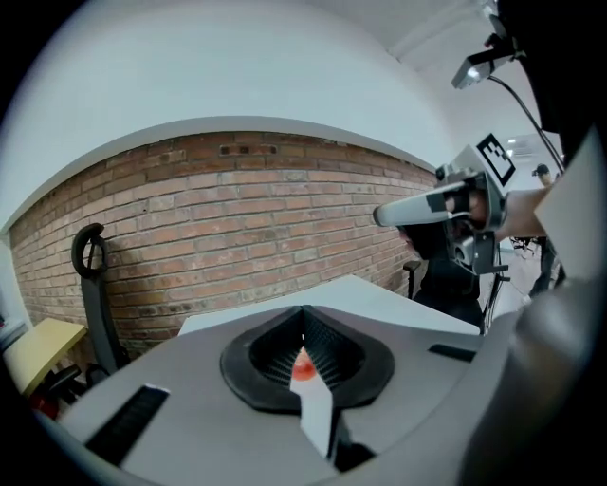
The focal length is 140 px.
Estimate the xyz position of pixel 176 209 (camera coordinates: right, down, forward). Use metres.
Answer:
(-0.449, -0.111, 0.403)

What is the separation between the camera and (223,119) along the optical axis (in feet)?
1.090

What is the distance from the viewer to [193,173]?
0.413 metres

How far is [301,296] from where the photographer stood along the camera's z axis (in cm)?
57.7

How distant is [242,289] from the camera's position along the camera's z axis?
52.0 centimetres

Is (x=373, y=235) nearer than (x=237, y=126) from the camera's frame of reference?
No

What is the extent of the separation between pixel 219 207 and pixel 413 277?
1.193 meters

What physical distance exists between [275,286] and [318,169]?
54.7cm

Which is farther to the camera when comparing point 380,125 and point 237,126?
point 380,125

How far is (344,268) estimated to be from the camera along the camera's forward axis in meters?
0.712

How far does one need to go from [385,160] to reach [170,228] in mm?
1190

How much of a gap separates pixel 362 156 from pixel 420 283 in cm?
112.0

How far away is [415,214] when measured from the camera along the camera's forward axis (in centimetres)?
11.7

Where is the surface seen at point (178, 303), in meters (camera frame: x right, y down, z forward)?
(-0.476, 0.239, 0.417)

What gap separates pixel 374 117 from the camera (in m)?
0.557

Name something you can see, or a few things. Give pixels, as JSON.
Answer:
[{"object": "apple", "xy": [301, 366]}]

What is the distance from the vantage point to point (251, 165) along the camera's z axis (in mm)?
496

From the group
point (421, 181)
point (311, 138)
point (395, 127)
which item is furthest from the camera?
point (421, 181)
